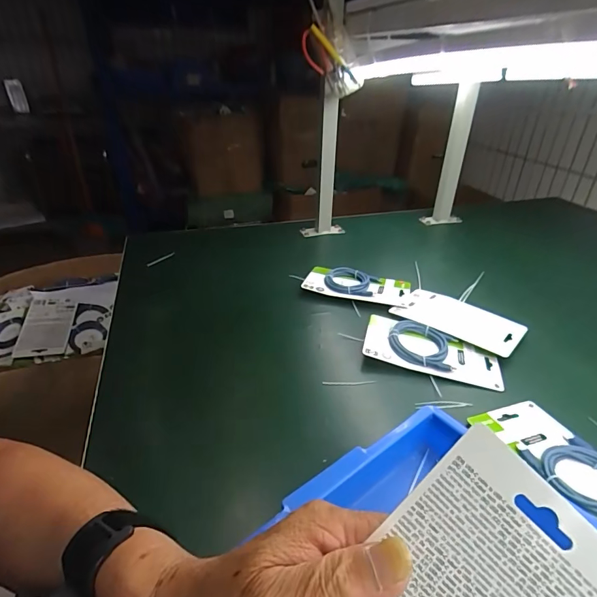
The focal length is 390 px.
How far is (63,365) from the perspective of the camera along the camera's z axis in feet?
2.505

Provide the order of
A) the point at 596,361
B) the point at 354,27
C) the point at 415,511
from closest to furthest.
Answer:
the point at 415,511, the point at 596,361, the point at 354,27

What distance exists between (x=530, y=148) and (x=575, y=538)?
2198 mm

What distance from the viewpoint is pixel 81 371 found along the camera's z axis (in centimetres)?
76.6

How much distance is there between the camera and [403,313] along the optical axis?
627 millimetres

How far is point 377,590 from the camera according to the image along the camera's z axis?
0.152 m

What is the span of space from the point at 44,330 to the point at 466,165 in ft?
7.252

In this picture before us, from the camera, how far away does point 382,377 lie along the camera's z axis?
50.7 centimetres

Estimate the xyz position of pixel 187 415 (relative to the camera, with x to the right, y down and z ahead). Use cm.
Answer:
(-14.5, 15.1, 50.9)

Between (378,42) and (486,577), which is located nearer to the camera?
(486,577)

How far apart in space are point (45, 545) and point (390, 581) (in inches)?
8.50

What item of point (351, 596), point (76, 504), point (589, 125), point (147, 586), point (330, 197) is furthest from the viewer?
point (589, 125)

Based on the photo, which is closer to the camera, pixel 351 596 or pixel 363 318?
pixel 351 596

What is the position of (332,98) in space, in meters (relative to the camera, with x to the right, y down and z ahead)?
(0.064, -0.382, 0.749)

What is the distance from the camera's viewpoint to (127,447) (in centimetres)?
50.3

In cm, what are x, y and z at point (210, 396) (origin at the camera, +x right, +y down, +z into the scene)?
(-11.5, 12.9, 51.2)

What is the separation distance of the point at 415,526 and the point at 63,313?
96.8 cm

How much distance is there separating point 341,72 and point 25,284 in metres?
0.984

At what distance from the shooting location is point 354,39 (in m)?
0.680

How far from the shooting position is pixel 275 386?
507 millimetres

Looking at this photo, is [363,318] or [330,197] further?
[330,197]

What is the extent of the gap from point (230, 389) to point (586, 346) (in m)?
0.509

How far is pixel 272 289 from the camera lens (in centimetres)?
69.9
